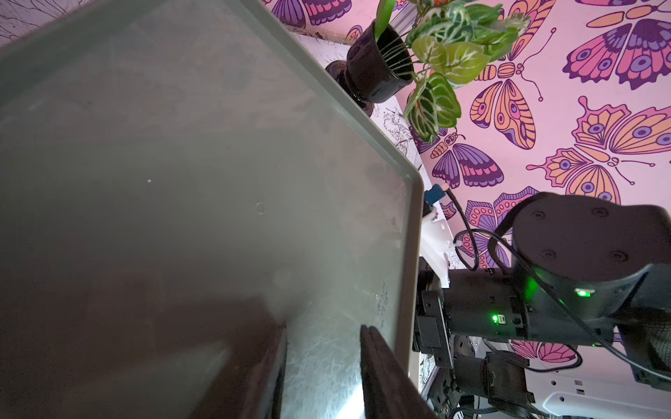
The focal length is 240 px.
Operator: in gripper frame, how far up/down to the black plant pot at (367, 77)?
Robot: 3.5 in up
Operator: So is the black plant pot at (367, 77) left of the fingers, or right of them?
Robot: right
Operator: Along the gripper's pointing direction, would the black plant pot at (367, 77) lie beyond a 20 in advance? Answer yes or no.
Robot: no
